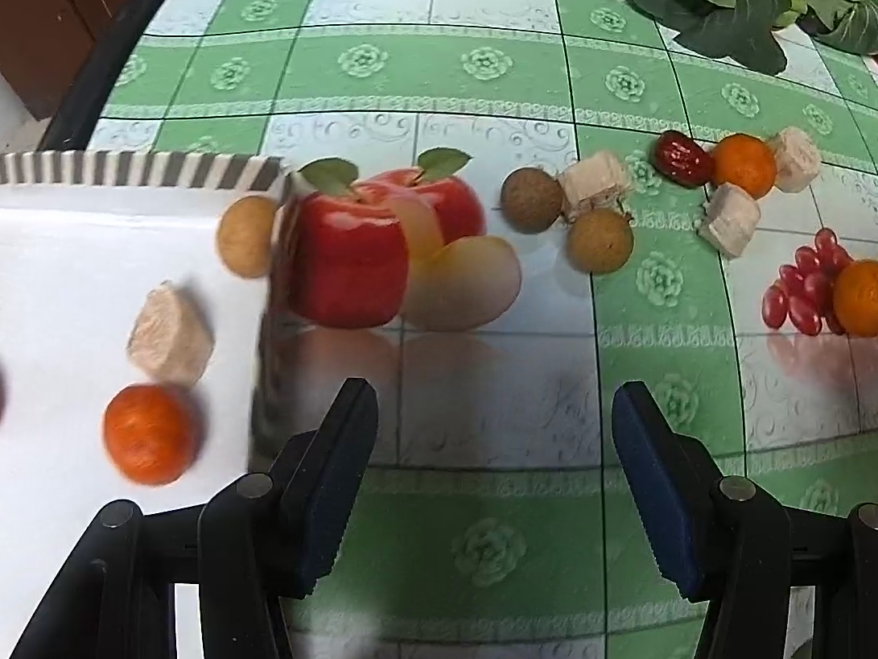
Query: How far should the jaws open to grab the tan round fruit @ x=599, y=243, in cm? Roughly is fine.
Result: 2
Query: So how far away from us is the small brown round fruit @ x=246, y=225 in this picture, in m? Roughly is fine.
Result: 0.15
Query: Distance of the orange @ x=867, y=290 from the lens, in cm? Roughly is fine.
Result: 16
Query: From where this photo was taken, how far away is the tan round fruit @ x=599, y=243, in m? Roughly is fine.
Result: 0.16
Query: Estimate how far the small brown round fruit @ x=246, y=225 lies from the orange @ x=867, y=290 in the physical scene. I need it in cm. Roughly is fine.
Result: 24
